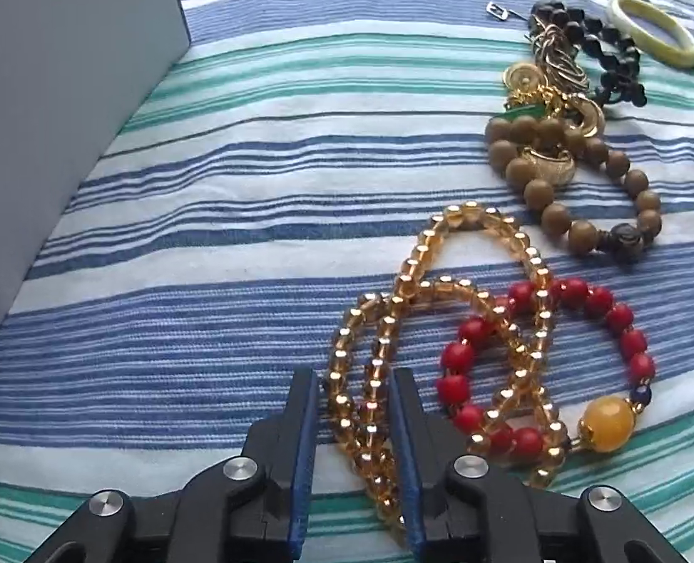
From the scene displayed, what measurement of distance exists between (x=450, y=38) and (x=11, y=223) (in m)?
0.224

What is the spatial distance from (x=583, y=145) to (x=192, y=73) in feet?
0.616

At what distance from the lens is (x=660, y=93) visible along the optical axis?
19.2cm

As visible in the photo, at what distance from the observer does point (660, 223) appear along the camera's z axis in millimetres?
143

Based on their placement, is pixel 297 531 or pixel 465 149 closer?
pixel 297 531

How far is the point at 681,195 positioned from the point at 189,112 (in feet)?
0.759

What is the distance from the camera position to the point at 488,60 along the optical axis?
19.6 cm

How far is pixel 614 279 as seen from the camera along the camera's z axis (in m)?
0.141

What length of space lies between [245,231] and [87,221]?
7.0 cm

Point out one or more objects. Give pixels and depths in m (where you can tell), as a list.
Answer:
- small metal clip (497, 11): 0.221 m
- black bead bracelet (611, 50)
- striped cloth (279, 160): 0.166 m
- wooden bead bracelet (536, 192)
- red bead bracelet (629, 331)
- amber bead strand (451, 296)

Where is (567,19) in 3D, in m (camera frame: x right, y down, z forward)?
(0.124, -0.147, 0.193)

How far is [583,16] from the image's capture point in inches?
8.55

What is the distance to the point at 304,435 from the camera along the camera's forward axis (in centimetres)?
9.1

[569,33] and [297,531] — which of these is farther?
[569,33]

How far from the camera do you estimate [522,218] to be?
6.01 inches

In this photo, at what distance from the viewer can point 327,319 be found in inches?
5.36

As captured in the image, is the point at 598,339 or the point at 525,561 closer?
the point at 525,561

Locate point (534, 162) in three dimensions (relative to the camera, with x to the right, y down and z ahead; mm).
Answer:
(73, -47, 157)
